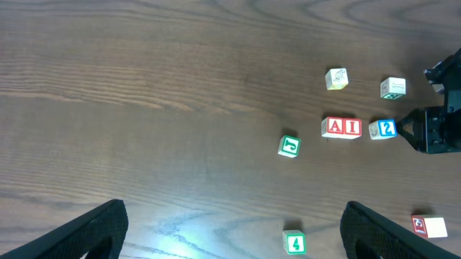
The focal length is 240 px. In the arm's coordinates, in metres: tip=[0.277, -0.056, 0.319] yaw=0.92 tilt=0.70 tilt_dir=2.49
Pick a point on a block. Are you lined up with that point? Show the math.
Block: at (293, 236)
Where the gripper would land if lowered straight down: (230, 192)
Error right in the picture ≈ 0.100 m
Error up in the picture ≈ -0.066 m
Picture right, in the arm's axes = (cos(yaw), sin(yaw)) = (cos(0.92), sin(0.92)) = (0.606, 0.796)
Picture up, in the arm's axes = (-sin(yaw), cos(yaw)) = (-0.796, 0.606)
Move = error right * picture right + error up * picture up = 0.100 * (0.606, 0.796) + (-0.066) * (-0.796, 0.606) = (0.113, 0.040) m
Target = tip + move = (0.277, -0.056) + (0.113, 0.040) = (0.390, -0.016) m
Distance to move = sqrt(0.113^2 + 0.040^2) = 0.120 m
Lined up (within 0.02 m)? 0.120 >= 0.02, so no
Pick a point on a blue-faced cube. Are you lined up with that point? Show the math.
Blue-faced cube: at (382, 128)
Where the gripper would land if lowered straight down: (230, 192)
Error right in the picture ≈ 0.263 m
Error up in the picture ≈ 0.110 m
Picture right, in the arm's axes = (cos(yaw), sin(yaw)) = (cos(0.92), sin(0.92)) = (0.606, 0.796)
Picture up, in the arm's axes = (-sin(yaw), cos(yaw)) = (-0.796, 0.606)
Move = error right * picture right + error up * picture up = 0.263 * (0.606, 0.796) + 0.110 * (-0.796, 0.606) = (0.072, 0.276) m
Target = tip + move = (0.277, -0.056) + (0.072, 0.276) = (0.349, 0.220) m
Distance to move = sqrt(0.072^2 + 0.276^2) = 0.285 m
Lined up (within 0.02 m)? 0.285 >= 0.02, so no
